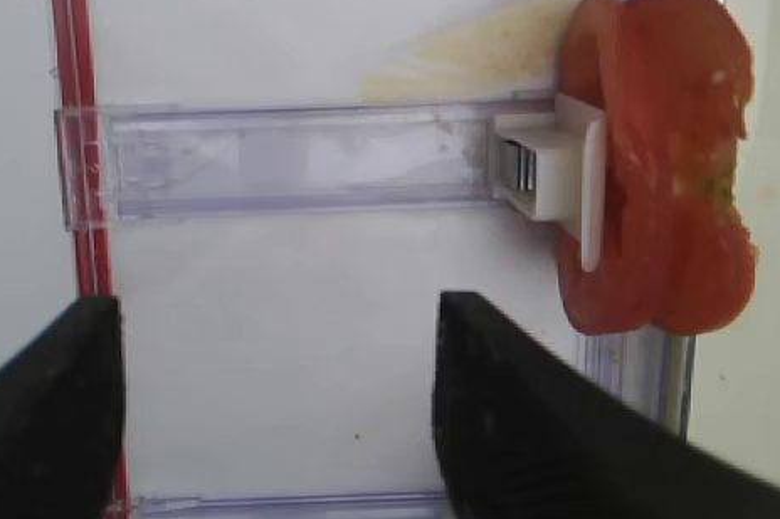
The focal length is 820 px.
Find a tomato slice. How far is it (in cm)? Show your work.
Location: (606, 73)
Edge pixels: (613, 331), (616, 1)
Size in the image = √((616 − 613)² + (331 − 1)²) = 330 px
Actual size ≈ 8.6 cm
Depth = focal length × actual size / size in the image = 820 × 8.6 / 330 = 21.4 cm
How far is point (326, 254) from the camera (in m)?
0.269
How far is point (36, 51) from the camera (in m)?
0.254
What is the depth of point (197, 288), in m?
0.272
